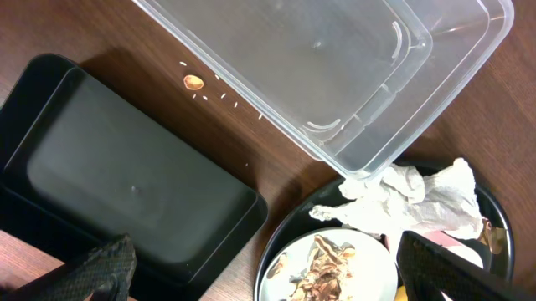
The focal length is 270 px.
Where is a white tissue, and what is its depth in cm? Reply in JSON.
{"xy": [406, 201], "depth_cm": 31.7}
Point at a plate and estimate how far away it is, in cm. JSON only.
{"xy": [374, 267], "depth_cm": 36.3}
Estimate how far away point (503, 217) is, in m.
0.355
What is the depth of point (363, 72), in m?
0.312
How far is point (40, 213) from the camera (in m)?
0.310
